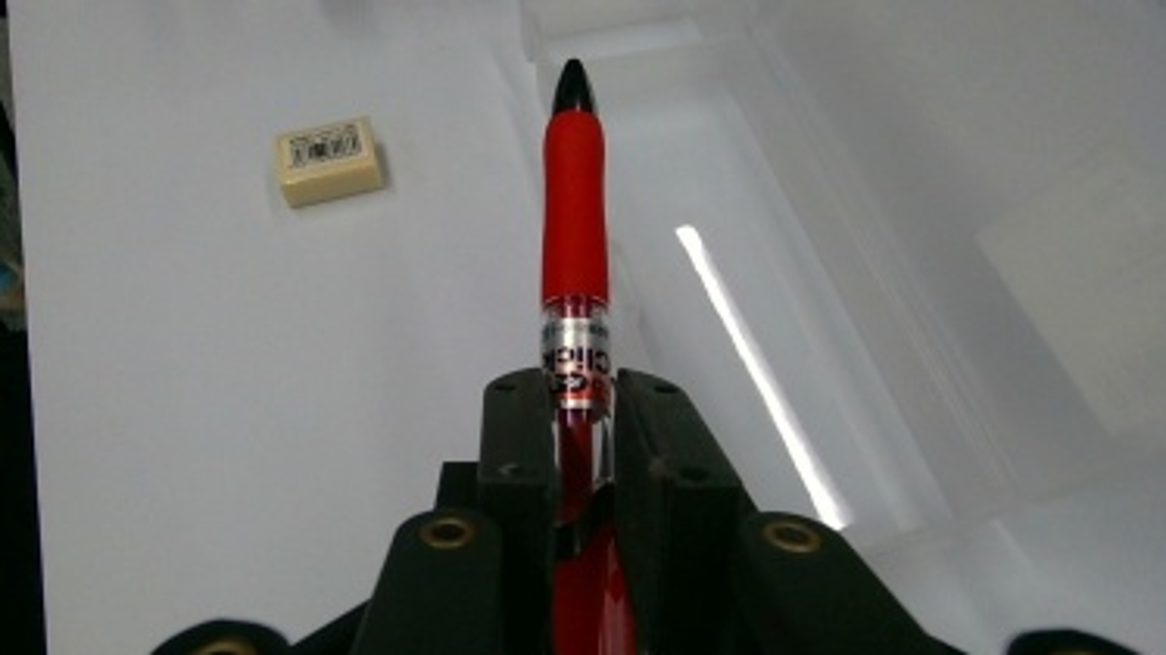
To pick up the eraser, how wide is it across in centimeters? Reply in plain English.
=> 3.2 centimetres
Estimate depth: the eraser. I need it in centimeters. Reply in plain English.
=> Approximately 21.8 centimetres.
